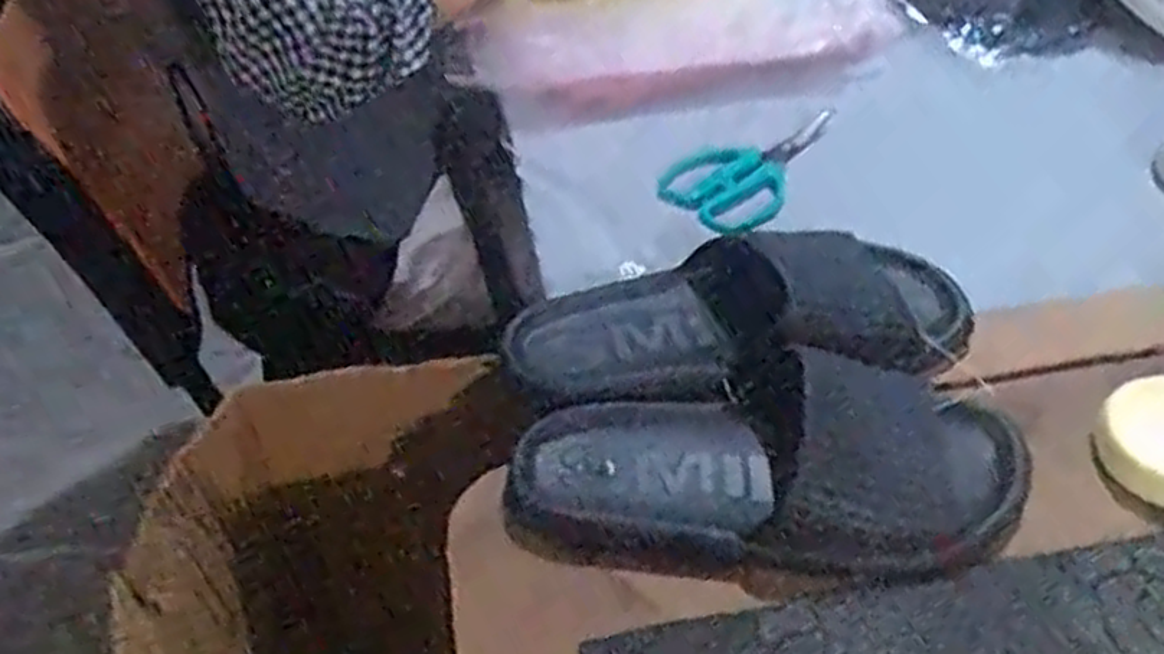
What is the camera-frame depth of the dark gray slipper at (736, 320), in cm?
65.2
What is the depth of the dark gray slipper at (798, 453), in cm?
58.1
